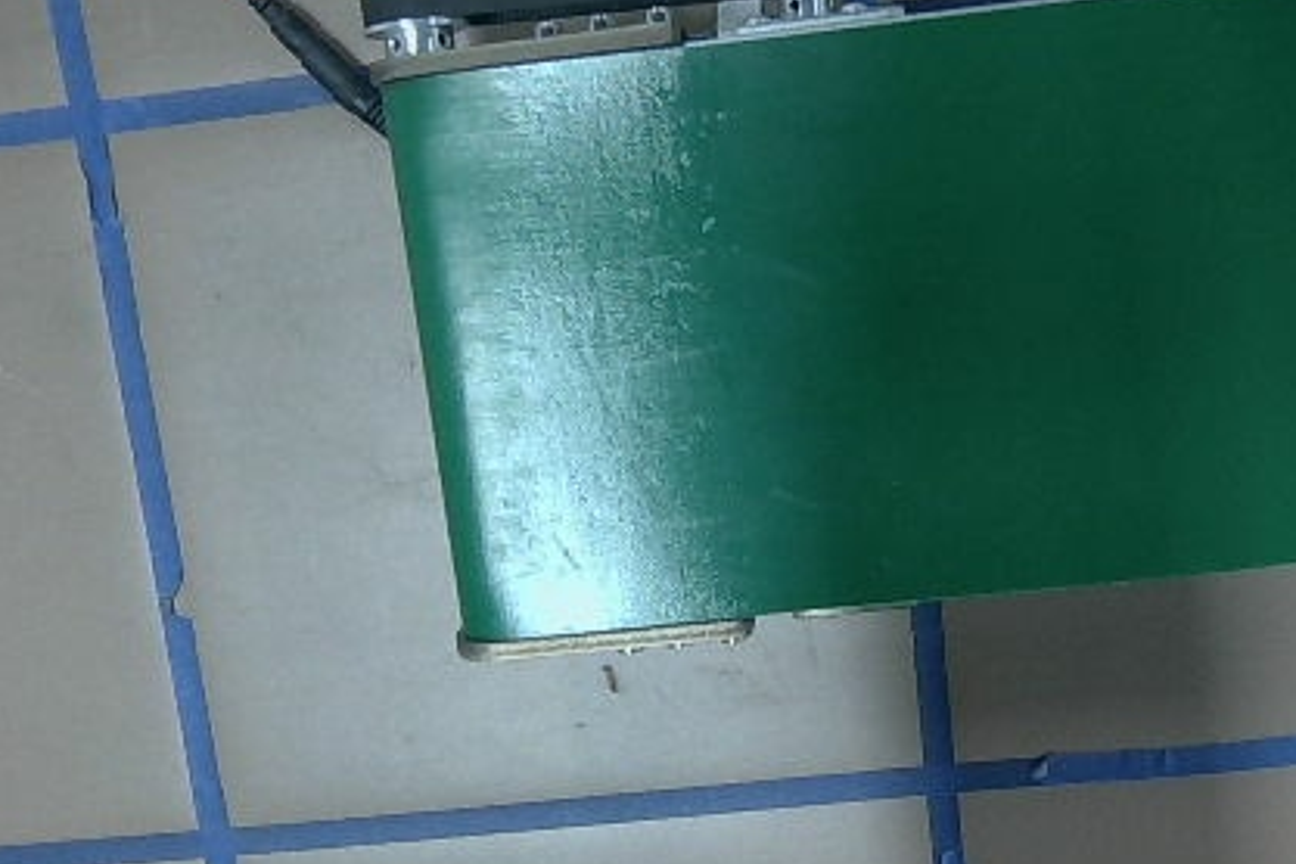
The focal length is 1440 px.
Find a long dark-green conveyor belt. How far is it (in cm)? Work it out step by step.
Location: (1294, 265)
Edges: (1047, 3), (1113, 578)
Size in the image = √((1113 − 1047)² + (578 − 3)²) = 579 px
Actual size ≈ 14.6 cm
Depth = focal length × actual size / size in the image = 1440 × 14.6 / 579 = 36.3 cm
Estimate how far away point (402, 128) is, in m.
0.37
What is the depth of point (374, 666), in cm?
46.6
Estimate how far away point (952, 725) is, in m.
0.46
